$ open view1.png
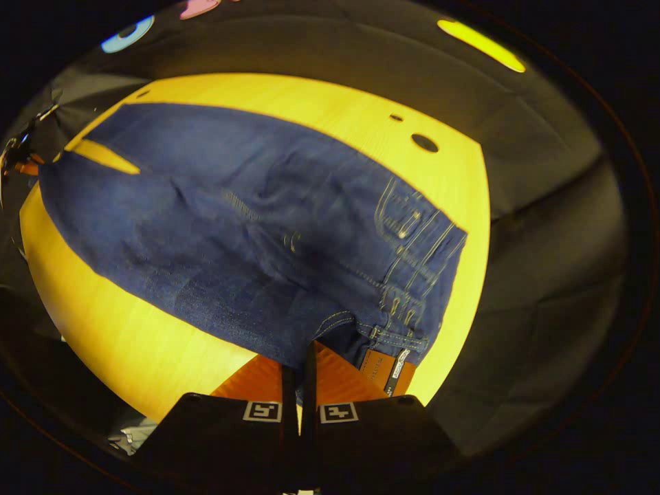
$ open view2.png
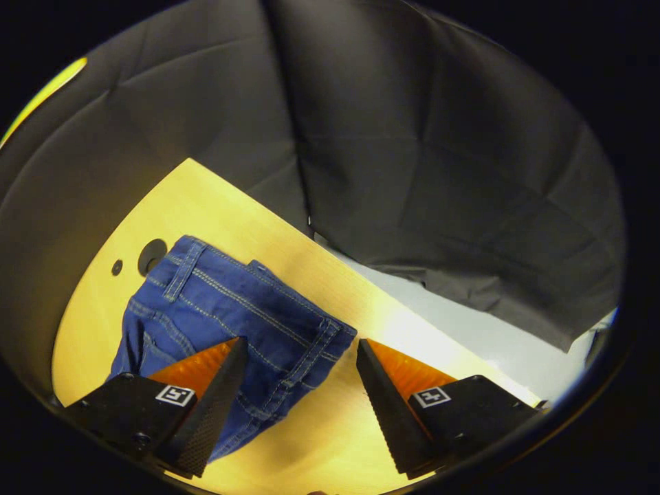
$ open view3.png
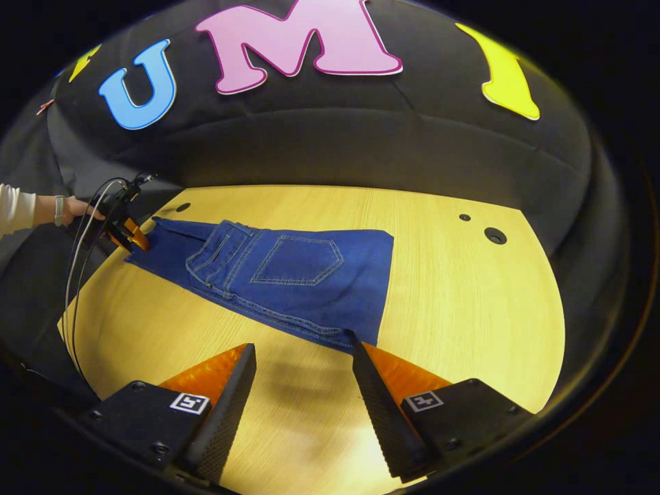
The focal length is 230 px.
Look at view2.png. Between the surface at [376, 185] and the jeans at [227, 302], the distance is 15.8in.
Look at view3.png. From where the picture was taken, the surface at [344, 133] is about 15.8in away.
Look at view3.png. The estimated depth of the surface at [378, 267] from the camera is 11.3in.
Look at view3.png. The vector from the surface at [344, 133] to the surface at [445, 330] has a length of 17.2in.
